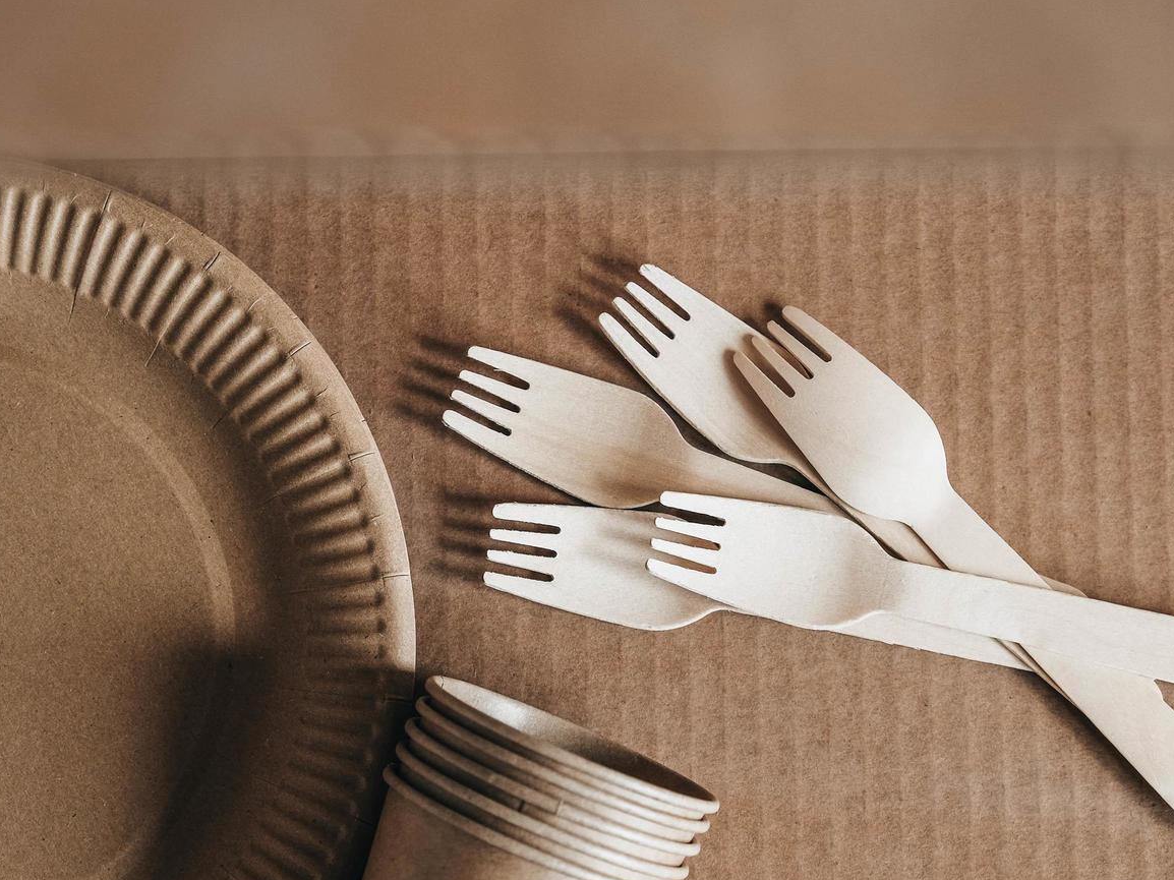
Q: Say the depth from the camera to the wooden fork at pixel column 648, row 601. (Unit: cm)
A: 37.9 centimetres
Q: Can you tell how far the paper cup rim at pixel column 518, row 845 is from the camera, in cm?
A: 33.0 centimetres
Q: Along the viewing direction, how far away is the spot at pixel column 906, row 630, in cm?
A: 37.7 centimetres
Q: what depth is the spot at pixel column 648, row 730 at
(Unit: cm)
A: 38.3 centimetres
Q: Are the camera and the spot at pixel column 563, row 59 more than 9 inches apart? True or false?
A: False
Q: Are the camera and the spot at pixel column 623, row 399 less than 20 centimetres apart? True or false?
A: False
